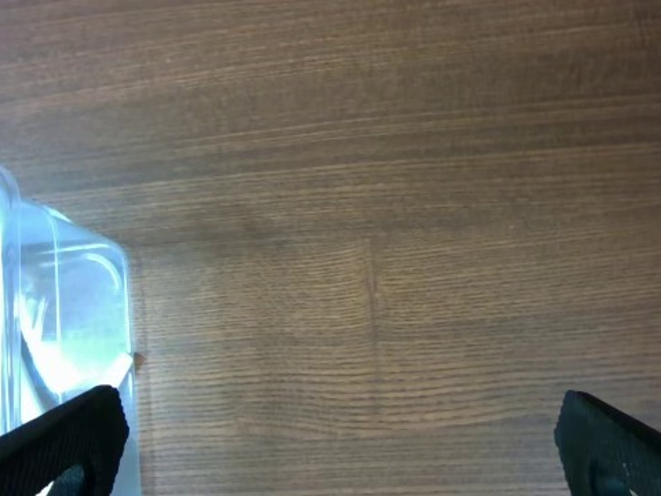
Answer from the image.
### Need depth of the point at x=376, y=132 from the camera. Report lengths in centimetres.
25.6 cm.

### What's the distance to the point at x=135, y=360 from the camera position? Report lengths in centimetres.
24.5 cm.

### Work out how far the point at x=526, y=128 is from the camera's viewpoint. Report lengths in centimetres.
24.7 cm.

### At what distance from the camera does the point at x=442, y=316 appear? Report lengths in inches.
9.2 in.

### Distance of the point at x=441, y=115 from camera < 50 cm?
Yes.

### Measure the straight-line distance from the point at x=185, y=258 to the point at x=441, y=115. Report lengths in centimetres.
16.7 cm.

